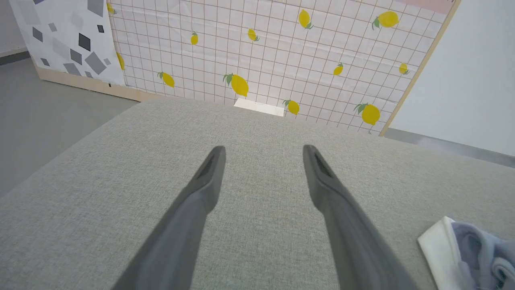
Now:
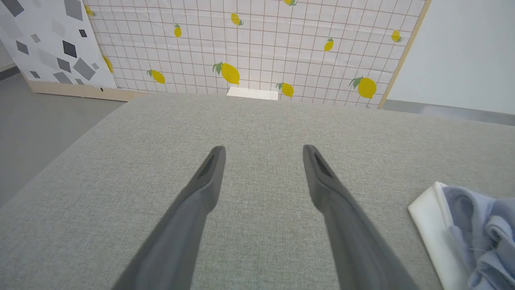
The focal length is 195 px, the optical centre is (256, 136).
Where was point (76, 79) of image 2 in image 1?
[86, 72]
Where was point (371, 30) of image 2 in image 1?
[380, 60]
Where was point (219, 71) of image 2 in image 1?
[228, 82]
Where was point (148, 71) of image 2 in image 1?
[159, 73]
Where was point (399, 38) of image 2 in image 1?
[406, 71]
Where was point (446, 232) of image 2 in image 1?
[454, 268]
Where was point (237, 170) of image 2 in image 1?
[252, 184]
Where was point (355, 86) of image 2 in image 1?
[359, 111]
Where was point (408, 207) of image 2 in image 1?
[418, 239]
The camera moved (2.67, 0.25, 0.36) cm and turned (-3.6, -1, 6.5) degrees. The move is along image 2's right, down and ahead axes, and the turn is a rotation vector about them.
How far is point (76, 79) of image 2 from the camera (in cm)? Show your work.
Match in image 1: (86, 72)
Lens distortion: too large to triangulate
Depth by eye ≈ 96.1 cm
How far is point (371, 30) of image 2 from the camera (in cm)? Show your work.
Match in image 1: (380, 60)
Lens distortion: small
Without the rotation = (380, 60) rotated by (3.6, 1, -6.5) degrees = (378, 30)
Disparity in x = 378 − 371 = 7 px, too small to triangulate
Depth by eye ≈ 70.0 cm
